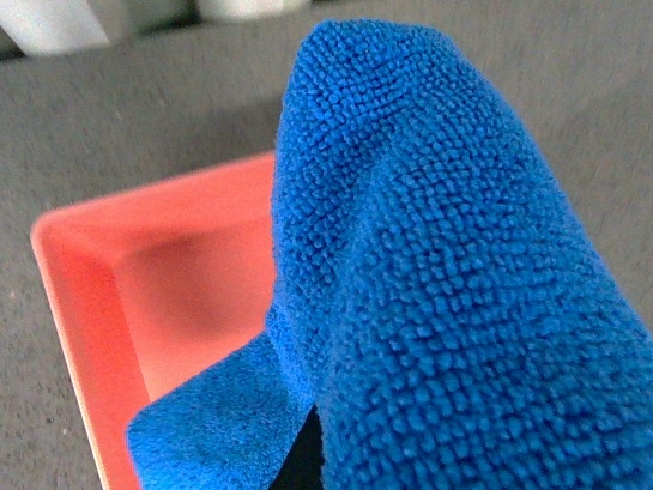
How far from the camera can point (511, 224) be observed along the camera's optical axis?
71mm

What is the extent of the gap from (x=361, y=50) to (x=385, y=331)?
5.5 centimetres

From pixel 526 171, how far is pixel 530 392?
0.035 metres

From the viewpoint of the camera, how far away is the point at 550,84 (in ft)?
1.430

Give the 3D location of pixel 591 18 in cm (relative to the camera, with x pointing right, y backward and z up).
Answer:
(24.9, -45.8, 21.3)

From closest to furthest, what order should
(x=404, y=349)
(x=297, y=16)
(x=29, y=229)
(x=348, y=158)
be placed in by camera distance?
1. (x=404, y=349)
2. (x=348, y=158)
3. (x=29, y=229)
4. (x=297, y=16)

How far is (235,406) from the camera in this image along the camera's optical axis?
0.144 m

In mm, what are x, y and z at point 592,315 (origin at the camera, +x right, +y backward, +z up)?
(37, -66, -10)

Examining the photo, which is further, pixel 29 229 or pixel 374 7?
pixel 374 7

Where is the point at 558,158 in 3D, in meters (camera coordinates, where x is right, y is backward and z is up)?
(0.202, -0.419, 0.075)

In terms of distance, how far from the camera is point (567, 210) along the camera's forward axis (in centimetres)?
7.7

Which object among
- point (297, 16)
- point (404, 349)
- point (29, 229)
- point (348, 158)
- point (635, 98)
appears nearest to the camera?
point (404, 349)

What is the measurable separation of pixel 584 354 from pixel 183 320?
32.1 cm

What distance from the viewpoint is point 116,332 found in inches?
12.75

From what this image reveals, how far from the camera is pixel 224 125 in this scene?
1.243 ft

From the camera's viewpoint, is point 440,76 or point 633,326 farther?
point 440,76

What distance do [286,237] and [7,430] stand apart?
0.346 m

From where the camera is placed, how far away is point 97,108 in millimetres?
369

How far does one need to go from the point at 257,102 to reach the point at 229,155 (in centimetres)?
5.0

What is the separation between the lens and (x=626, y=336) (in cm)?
6.5

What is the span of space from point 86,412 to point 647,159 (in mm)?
482

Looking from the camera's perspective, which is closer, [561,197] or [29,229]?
[561,197]

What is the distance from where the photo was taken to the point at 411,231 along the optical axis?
0.229 ft
